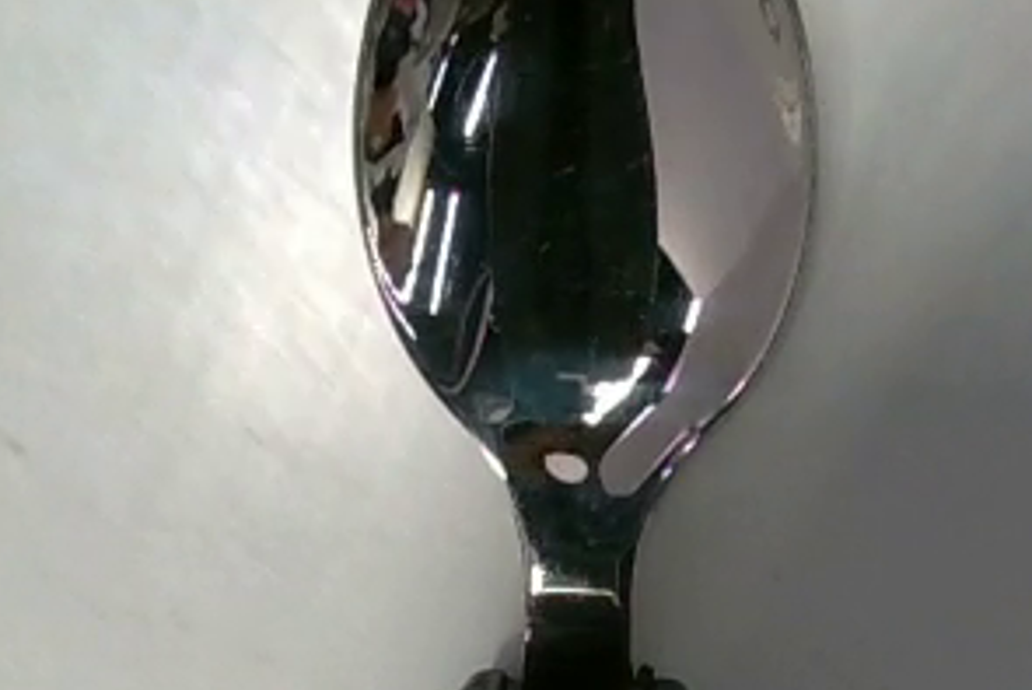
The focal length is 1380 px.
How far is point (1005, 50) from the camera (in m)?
0.13
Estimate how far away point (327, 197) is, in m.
0.14
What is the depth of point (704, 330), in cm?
12.9
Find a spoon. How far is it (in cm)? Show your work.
Pixel: (582, 85)
Edge pixels: (379, 283), (792, 283)
Span in the image = 792 − 379 = 413 px
Physical span ≈ 3.9 cm
Distance from the camera = focal length × physical span ÷ span in the image = 1380 × 3.9 ÷ 413 = 13.0 cm
